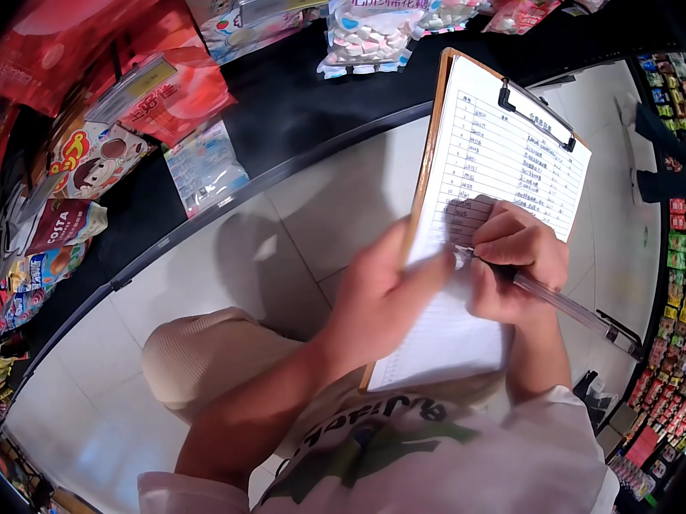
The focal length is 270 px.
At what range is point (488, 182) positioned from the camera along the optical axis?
176 mm

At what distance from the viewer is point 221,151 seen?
0.448 metres

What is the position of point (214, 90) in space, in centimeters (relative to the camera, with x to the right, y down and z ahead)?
(-16.4, -21.2, 25.8)

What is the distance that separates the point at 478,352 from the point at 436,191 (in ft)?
0.656

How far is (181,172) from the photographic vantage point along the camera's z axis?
0.444 meters

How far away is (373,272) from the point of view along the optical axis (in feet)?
0.582

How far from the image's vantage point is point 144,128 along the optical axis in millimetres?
230

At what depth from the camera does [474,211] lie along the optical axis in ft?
0.600

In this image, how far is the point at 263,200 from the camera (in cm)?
60.0

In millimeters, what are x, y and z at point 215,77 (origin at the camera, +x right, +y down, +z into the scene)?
(-156, -221, 241)

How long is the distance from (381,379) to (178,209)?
0.486 metres

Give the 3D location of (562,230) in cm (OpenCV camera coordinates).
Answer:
(24.3, -2.9, 21.5)

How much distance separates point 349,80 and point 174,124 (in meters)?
0.380

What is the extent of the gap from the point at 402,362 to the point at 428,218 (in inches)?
5.52

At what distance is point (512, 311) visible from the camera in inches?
6.14

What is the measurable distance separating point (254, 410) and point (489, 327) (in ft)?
0.830

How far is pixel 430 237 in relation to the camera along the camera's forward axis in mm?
186
